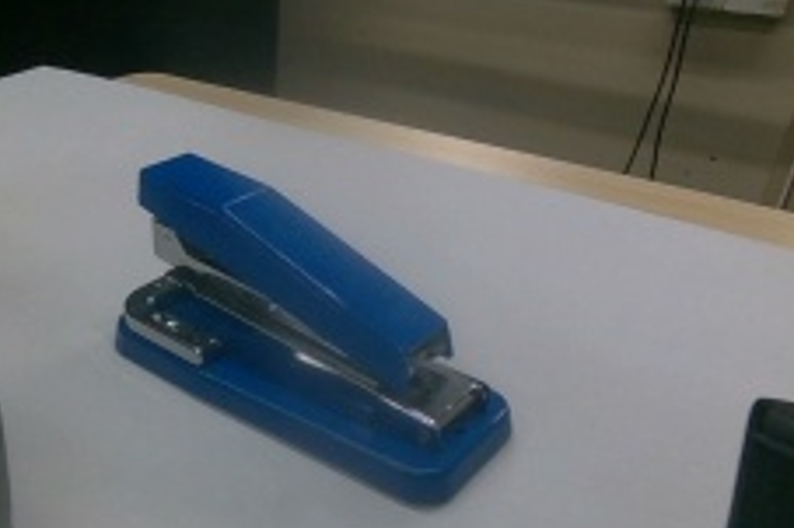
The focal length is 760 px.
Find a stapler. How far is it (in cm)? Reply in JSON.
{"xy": [278, 326], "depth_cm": 23.2}
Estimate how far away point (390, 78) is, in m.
1.550
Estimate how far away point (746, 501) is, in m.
0.079
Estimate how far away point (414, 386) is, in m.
0.212
